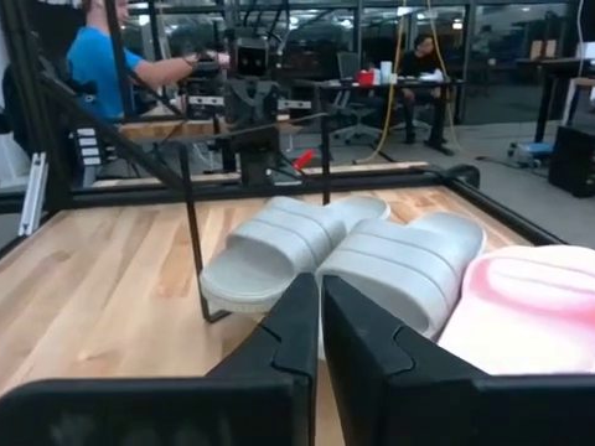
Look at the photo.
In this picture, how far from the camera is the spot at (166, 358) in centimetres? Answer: Roughly 35.8 centimetres from the viewpoint.
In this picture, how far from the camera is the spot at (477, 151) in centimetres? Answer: Roughly 456.2 centimetres from the viewpoint.
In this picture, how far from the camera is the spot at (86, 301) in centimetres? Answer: Roughly 44.7 centimetres from the viewpoint.
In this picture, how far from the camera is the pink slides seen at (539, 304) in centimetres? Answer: Roughly 27.7 centimetres from the viewpoint.
